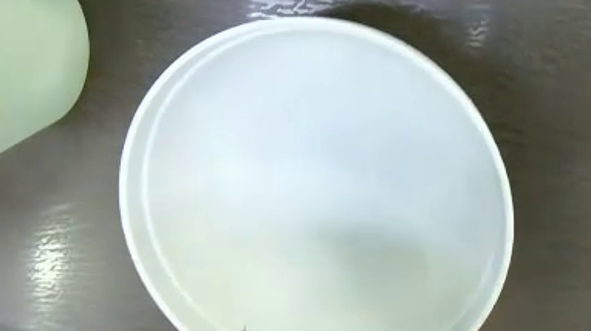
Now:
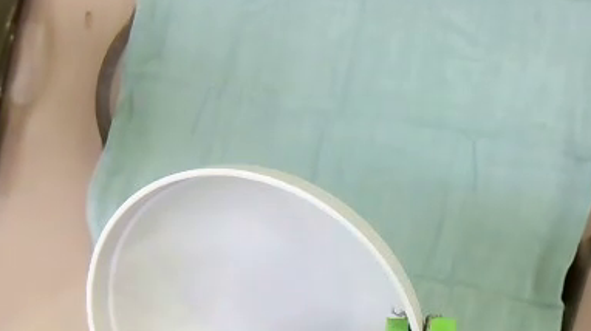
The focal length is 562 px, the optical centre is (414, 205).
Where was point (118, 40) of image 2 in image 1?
out of view
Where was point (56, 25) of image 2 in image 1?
out of view
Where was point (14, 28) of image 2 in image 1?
out of view
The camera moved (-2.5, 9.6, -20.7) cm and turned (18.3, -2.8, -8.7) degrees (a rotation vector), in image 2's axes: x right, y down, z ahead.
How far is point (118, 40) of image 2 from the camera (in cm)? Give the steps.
Same point in image 1: out of view, so can't triangulate
Depth by eye ~ 41.0 cm
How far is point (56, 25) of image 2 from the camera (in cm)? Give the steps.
Same point in image 1: out of view, so can't triangulate
Depth by eye ~ 45.9 cm
